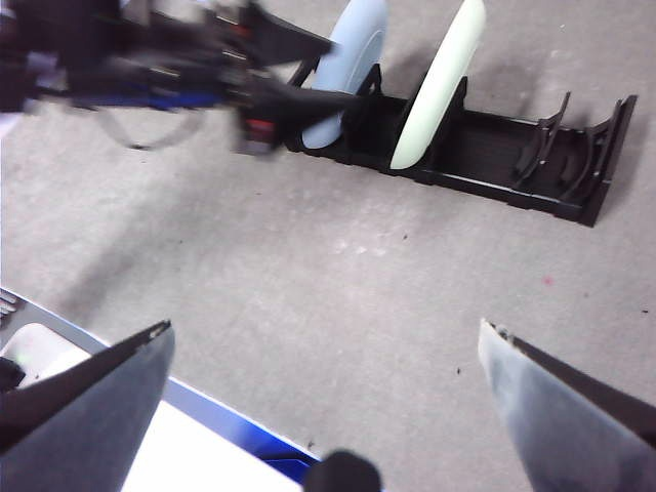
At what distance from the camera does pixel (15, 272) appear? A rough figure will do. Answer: approximately 663 mm
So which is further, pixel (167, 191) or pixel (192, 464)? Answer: pixel (167, 191)
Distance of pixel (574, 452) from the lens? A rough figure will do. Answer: approximately 94 mm
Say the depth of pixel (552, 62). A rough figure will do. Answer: approximately 627 mm
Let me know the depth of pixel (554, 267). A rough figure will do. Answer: approximately 489 mm
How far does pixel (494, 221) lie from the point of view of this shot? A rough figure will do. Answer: approximately 530 mm
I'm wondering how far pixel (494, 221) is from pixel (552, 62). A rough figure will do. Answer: approximately 266 mm
